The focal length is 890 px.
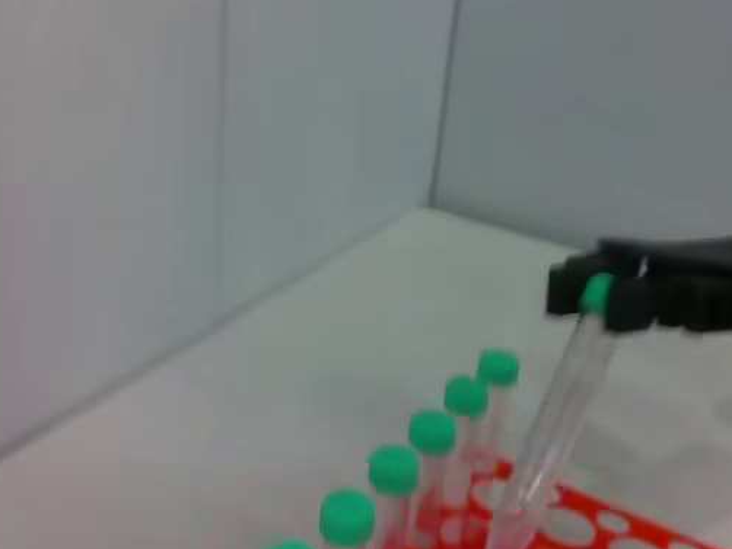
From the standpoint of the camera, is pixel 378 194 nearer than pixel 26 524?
No

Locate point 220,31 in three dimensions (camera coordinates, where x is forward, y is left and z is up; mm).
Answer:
(559, 91, 154)

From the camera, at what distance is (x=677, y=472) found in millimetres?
583

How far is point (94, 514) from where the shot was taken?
19.12 inches

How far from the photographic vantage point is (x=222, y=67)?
574 mm

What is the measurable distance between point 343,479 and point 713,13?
1.745 ft

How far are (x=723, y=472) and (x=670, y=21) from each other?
41.4cm

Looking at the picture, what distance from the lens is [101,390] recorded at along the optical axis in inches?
22.81

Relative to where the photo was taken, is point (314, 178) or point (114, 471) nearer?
point (114, 471)

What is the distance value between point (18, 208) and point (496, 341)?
38.7cm

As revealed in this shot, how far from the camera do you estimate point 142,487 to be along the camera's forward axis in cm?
51.0

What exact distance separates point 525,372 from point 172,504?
0.957ft

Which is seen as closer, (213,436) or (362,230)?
(213,436)

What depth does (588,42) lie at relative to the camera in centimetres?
83.2

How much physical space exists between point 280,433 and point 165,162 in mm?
187

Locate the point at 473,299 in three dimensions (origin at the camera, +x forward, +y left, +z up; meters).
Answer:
(0.773, -0.093, -0.022)

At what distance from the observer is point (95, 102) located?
485mm

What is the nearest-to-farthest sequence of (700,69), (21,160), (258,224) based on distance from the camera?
(21,160)
(258,224)
(700,69)

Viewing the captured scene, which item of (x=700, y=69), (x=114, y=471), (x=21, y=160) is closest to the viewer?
(x=21, y=160)

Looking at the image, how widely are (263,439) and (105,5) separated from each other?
0.273 m

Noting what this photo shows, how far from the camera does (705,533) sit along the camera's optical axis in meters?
0.531

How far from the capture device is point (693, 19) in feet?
2.582

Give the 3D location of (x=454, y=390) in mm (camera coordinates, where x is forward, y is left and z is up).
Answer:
(425, -42, -56)
